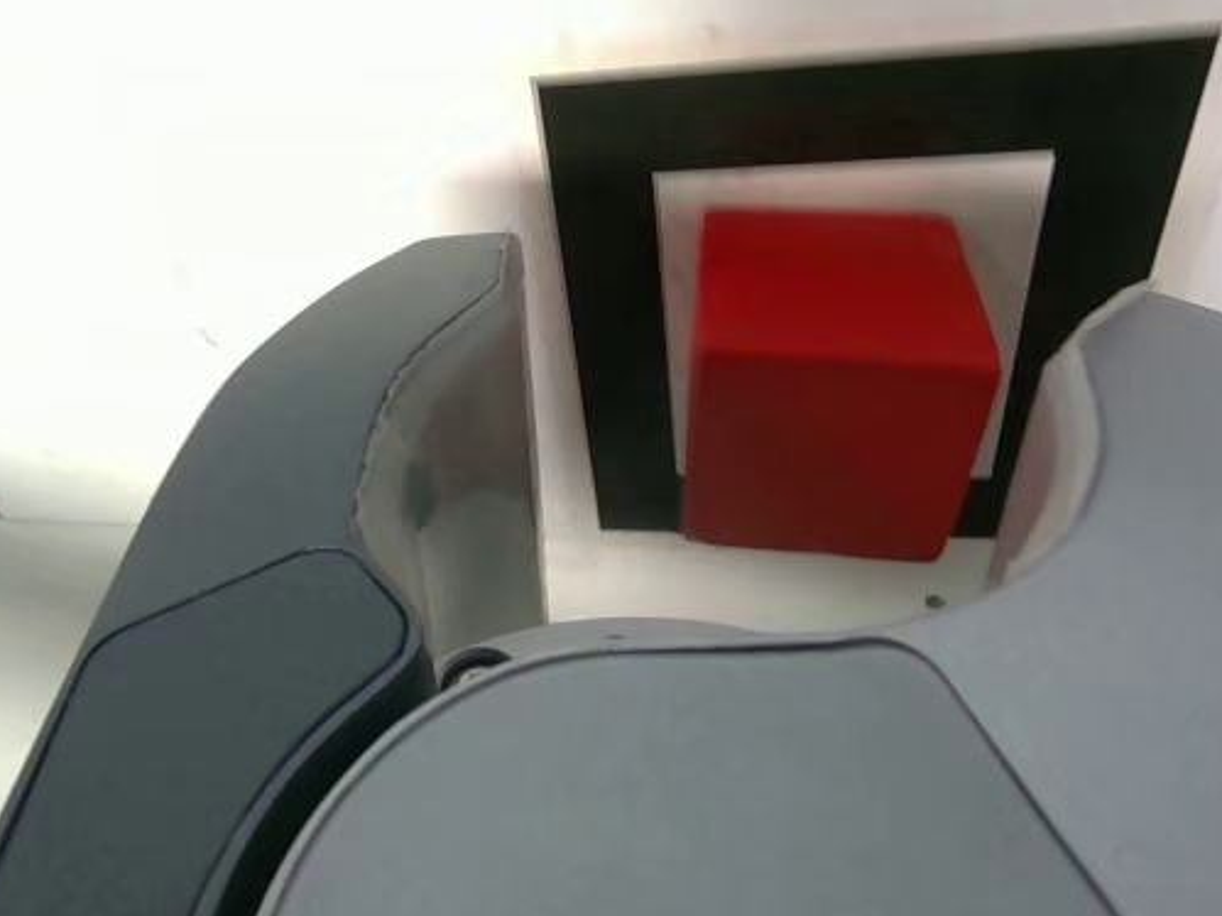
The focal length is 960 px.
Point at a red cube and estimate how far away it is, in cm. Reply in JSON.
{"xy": [848, 366], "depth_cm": 12.9}
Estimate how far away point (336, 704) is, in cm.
6.4
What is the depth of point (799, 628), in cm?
22.5
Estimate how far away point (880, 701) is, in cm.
5.6
